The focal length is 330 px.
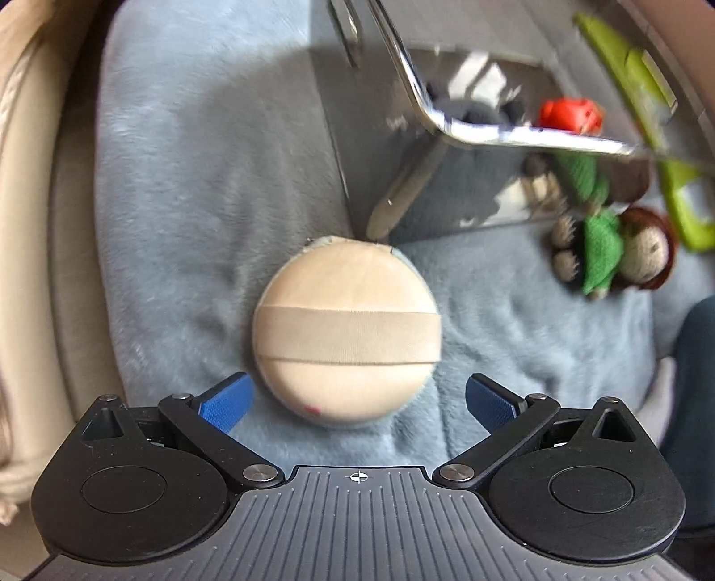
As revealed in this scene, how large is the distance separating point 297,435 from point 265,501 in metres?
0.16

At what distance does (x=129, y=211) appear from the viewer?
19.5 centimetres

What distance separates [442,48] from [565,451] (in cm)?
33.7

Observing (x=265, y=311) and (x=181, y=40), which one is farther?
(x=181, y=40)

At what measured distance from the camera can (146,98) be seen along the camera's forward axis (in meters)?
0.20

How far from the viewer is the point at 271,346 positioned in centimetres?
16.4

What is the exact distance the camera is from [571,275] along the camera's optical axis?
23.1 centimetres

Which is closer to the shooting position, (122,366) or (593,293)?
(122,366)

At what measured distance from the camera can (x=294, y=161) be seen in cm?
21.6

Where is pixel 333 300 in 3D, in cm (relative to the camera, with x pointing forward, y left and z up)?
(16.8, 1.2, -0.4)

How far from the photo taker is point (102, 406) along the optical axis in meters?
0.07

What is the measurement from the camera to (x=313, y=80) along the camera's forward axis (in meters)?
0.23

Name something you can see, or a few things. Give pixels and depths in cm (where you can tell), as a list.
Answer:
- smoky clear bin (483, 179)
- blue blanket (188, 201): 20.2 cm
- round beige powder puff (346, 329): 16.7 cm
- crocheted doll (612, 257): 20.4 cm

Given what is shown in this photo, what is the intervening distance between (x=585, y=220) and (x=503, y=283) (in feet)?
0.29

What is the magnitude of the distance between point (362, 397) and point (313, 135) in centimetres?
18.0

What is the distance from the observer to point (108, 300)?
0.19m

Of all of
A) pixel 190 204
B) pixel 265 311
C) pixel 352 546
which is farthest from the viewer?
pixel 190 204

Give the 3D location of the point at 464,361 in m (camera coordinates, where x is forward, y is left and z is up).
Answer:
(0.222, -0.076, -0.049)
